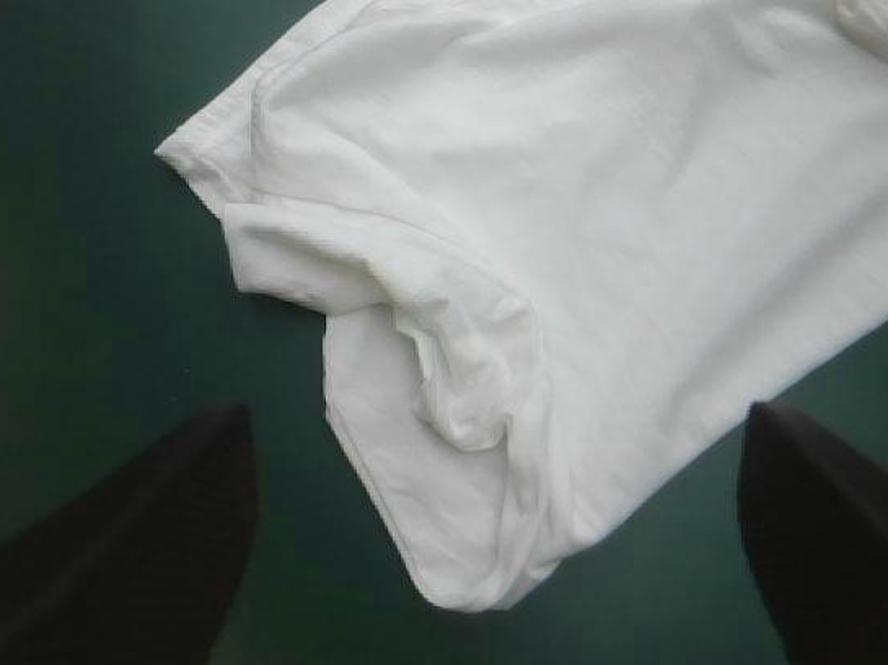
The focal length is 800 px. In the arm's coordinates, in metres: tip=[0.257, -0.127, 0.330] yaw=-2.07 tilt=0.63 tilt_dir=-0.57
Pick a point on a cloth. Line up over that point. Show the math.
Cloth: pixel (606, 160)
Spot straight below the gripper: (475, 465)
Error right in the image ≈ 0.068 m
Error up in the image ≈ 0.145 m
Image right, in the arm's axes = (cos(yaw), sin(yaw)) = (cos(-2.07), sin(-2.07)) = (-0.479, -0.878)
Image up, in the arm's axes = (-sin(yaw), cos(yaw)) = (0.878, -0.479)
Move = error right × image right + error up × image up = 0.068 × (-0.479, -0.878) + 0.145 × (0.878, -0.479) = (0.095, -0.129) m
Target = tip + move = (0.257, -0.127) + (0.095, -0.129) = (0.352, -0.256) m
Distance to move = √(0.095² + (-0.129)²) = 0.160 m
Lined up to begin with (within 0.02 m)? 0.160 ≥ 0.02, so no
